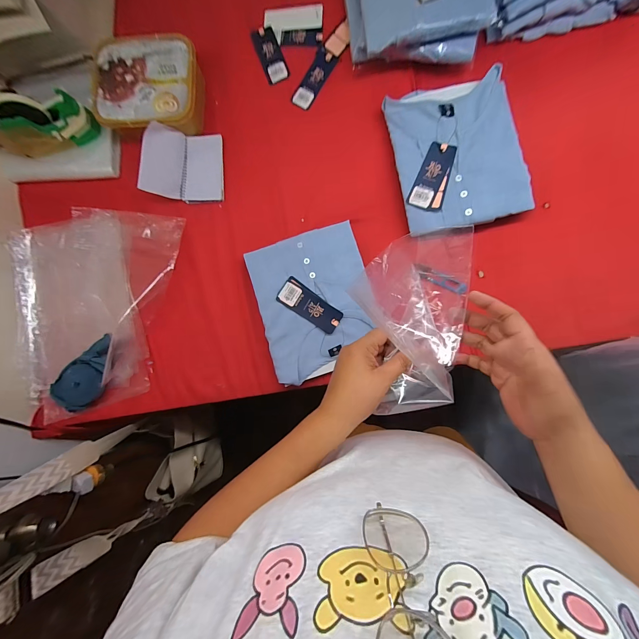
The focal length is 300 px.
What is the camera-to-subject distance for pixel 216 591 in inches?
8.23

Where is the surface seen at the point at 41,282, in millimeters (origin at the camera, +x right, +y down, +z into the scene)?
(-592, -78, 636)

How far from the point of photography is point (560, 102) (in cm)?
82.7

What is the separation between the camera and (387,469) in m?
0.315

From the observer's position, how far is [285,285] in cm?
54.3

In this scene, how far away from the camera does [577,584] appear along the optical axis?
183 mm

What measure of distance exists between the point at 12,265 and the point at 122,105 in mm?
401

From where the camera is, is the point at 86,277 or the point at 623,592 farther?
the point at 86,277

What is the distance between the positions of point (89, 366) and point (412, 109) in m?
0.794

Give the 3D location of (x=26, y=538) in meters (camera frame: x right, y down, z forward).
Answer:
(-0.430, 0.321, 0.437)

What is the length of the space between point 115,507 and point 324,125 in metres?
0.922

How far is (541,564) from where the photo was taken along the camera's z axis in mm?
192

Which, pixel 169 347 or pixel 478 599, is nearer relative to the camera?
pixel 478 599

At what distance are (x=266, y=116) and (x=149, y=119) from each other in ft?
0.723

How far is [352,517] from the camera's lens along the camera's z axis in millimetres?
239

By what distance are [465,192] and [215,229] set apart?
46.7 cm

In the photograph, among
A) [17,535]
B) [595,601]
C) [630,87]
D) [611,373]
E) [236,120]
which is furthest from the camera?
[630,87]

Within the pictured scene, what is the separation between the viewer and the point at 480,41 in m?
0.569

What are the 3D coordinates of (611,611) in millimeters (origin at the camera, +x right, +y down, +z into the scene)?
(170, 170, 174)

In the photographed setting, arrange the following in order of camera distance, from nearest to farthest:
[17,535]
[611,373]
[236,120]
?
1. [17,535]
2. [611,373]
3. [236,120]

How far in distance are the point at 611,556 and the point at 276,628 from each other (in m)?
0.316

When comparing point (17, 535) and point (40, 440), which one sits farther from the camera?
point (40, 440)

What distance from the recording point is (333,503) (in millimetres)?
253
